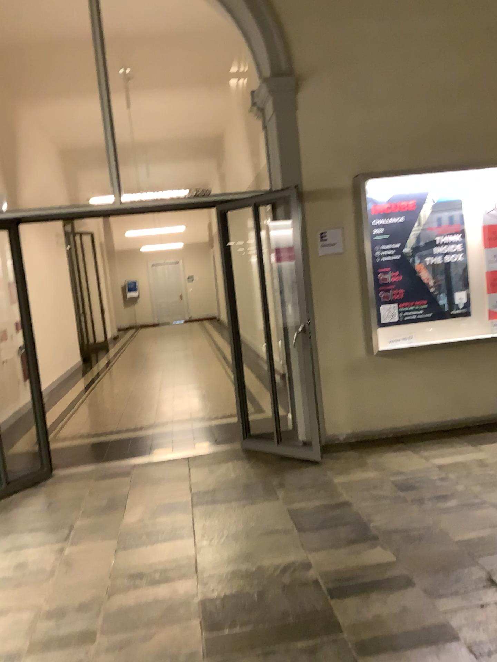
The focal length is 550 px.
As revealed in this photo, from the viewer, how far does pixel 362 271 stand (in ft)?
14.9

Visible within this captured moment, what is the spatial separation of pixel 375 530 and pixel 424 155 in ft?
10.2

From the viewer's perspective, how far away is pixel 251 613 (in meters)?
2.46

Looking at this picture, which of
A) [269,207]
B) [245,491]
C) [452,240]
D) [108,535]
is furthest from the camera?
[452,240]

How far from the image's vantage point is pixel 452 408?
486 centimetres

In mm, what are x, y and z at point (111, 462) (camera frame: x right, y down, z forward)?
(-1153, 1180, 4672)

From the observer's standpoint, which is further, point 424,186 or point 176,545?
point 424,186

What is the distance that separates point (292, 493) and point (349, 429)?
1198 mm

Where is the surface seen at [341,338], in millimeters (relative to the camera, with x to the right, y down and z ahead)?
(795, 127, 4648)

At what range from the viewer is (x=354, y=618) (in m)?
2.36

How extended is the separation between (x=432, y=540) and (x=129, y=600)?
1.58m

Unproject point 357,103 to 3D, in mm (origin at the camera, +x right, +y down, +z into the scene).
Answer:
(904, -1815, 4539)

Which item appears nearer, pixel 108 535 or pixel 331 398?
pixel 108 535

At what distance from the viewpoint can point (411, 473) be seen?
12.8ft

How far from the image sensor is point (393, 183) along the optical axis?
4551 mm

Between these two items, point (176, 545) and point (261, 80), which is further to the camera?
point (261, 80)

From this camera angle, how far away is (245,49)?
15.0ft

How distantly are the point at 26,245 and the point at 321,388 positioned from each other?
2.77 metres

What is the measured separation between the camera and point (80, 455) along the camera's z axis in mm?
4863

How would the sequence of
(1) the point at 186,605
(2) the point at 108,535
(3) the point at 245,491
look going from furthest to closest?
(3) the point at 245,491 > (2) the point at 108,535 > (1) the point at 186,605

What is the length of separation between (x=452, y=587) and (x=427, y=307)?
2644mm

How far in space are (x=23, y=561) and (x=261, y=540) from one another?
1366 mm

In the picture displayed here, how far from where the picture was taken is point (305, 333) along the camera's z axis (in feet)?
14.6
